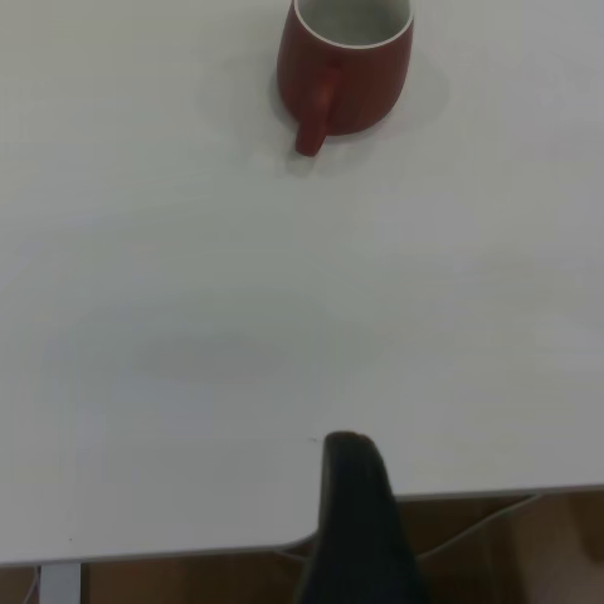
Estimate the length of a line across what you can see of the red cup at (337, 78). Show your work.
True span ≈ 9.1 cm
Edge pixels: (277, 78), (404, 78)
Apparent span = 404 − 277 = 127 px
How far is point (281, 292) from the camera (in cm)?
51.6
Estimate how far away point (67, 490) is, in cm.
46.1
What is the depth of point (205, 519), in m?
0.455
